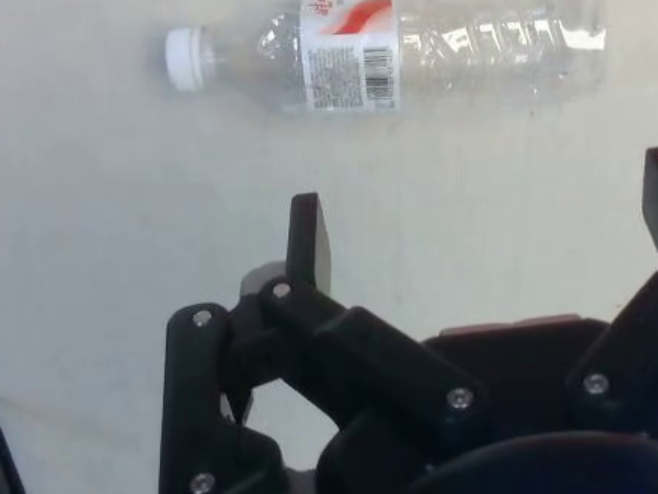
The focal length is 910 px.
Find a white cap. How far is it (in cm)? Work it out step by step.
Position in the image: (187, 59)
Opposite edges: (190, 27), (190, 91)
Apparent span = 91 - 27 = 64 px
Physical span ≈ 3.2 cm
Depth = focal length × physical span / apparent span = 910 × 3.2 / 64 = 45.5 cm
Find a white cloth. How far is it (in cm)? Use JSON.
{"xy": [67, 230], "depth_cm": 59.1}
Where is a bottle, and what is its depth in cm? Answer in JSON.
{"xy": [384, 46], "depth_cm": 45.3}
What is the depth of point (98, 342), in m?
0.649
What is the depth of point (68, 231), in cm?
59.1
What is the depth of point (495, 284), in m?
0.623
